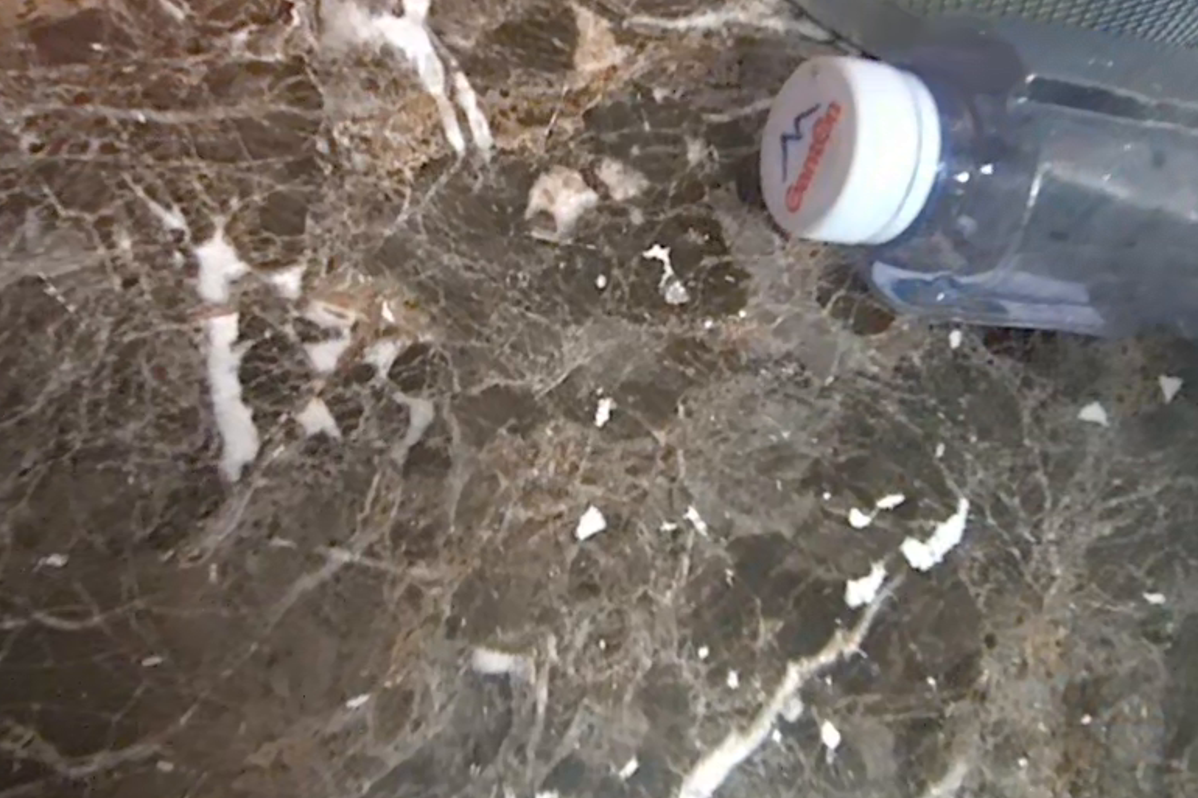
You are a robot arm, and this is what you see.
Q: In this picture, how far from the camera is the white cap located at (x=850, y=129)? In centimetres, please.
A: 18.5 cm
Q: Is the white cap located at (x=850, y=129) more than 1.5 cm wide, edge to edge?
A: yes
